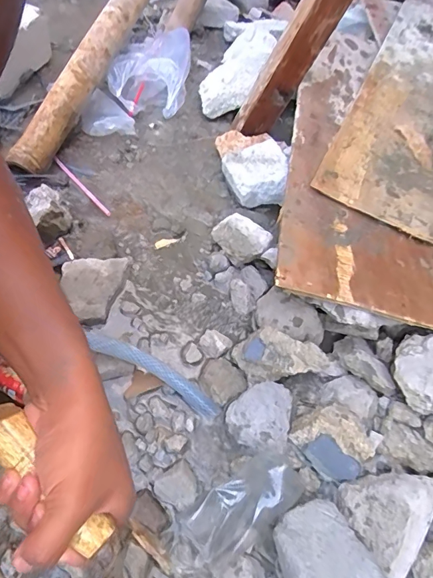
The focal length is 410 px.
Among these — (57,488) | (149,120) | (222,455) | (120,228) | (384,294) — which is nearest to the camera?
(57,488)

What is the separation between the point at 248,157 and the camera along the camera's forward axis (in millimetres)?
718

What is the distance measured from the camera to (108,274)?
1.874 feet

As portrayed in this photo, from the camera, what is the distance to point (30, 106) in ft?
2.690

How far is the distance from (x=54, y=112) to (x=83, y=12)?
1.895 ft

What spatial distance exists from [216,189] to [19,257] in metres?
0.527

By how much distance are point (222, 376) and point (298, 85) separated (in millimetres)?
586

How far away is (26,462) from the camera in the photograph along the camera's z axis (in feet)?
0.819

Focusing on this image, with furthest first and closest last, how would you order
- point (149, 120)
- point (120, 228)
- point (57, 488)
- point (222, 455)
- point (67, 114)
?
point (149, 120) > point (67, 114) > point (120, 228) > point (222, 455) > point (57, 488)

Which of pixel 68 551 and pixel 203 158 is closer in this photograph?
pixel 68 551

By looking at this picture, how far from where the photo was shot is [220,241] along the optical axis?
0.643 m

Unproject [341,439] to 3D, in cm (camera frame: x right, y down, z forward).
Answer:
(14.2, 17.6, 49.1)

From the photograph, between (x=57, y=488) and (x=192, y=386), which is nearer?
(x=57, y=488)

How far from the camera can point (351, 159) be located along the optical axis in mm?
693

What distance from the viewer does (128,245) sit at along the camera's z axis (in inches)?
24.79

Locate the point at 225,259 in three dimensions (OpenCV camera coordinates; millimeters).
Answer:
(11, -44, 624)

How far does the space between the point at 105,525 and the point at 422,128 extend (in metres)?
0.793

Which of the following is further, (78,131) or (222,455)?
(78,131)

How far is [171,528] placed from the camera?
16.88 inches

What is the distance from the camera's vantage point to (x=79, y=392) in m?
0.262

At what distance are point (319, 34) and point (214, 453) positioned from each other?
2.354ft

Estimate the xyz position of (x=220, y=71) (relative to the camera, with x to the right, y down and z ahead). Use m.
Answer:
(0.005, -0.464, 0.890)

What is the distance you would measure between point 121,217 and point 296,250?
0.976ft
